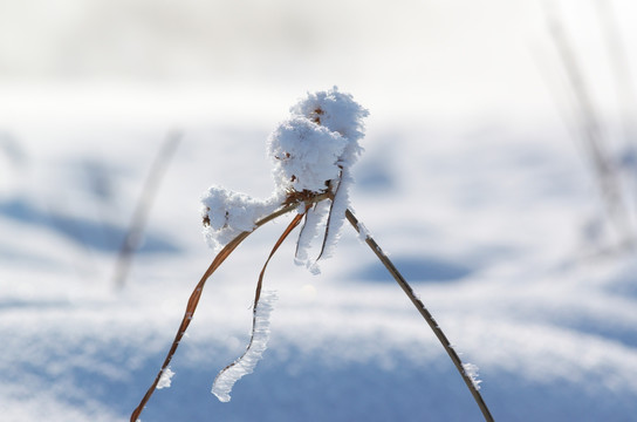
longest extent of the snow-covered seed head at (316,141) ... 0.03 meters
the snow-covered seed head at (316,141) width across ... 0.02 meters
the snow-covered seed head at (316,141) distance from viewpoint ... 0.24 meters
